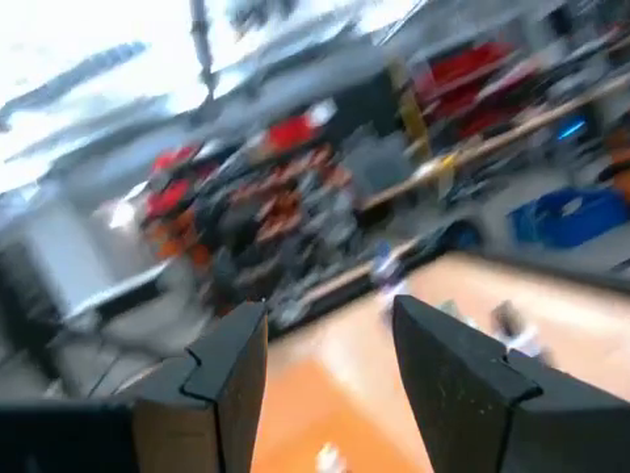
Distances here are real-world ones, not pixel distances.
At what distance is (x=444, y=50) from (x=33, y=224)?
13.003 ft

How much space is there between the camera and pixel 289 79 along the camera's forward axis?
3.821 m

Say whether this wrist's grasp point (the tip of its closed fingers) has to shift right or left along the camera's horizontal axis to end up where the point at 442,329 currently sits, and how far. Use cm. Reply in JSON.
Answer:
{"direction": "right", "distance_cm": 2.1}

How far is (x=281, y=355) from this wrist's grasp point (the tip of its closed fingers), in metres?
0.599

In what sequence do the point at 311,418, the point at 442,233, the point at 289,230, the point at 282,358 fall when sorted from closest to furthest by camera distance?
1. the point at 311,418
2. the point at 282,358
3. the point at 442,233
4. the point at 289,230

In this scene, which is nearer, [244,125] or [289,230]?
[289,230]

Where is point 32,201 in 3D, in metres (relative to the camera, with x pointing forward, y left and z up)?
(3.516, 2.462, 0.304)

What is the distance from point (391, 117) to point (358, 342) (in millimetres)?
3459

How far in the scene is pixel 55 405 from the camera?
33mm

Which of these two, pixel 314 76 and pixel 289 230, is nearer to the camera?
pixel 289 230

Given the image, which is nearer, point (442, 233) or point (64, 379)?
point (64, 379)

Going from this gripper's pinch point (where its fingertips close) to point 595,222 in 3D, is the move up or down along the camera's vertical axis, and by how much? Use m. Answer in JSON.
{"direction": "up", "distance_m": 0.098}

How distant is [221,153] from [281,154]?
652 mm

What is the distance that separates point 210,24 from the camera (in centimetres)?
364.1

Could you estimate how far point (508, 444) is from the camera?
0.062 m

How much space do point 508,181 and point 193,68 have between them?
2.973 meters

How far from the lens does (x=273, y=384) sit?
46.3 centimetres

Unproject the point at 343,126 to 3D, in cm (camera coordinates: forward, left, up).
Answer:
(371.2, -24.2, 95.8)

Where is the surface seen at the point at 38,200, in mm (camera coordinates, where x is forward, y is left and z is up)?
(3531, 2412, 316)

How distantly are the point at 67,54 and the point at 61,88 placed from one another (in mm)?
287

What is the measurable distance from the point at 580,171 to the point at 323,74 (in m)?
2.218

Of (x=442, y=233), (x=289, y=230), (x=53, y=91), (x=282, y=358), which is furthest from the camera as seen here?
(x=53, y=91)

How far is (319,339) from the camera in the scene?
0.681m

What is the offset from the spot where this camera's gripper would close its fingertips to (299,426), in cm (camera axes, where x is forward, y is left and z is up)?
(36.1, 2.2, -19.4)

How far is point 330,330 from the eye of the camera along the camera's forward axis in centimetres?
69.7

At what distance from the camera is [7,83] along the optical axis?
10.895ft

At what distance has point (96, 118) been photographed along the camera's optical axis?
355.8 centimetres
